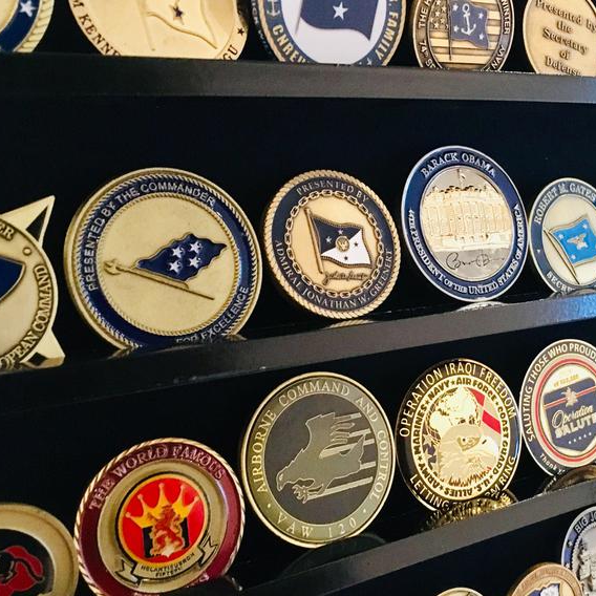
object width the challenge coin @ (163, 260): 48 mm
the challenge coin @ (163, 260) depth: 235 mm
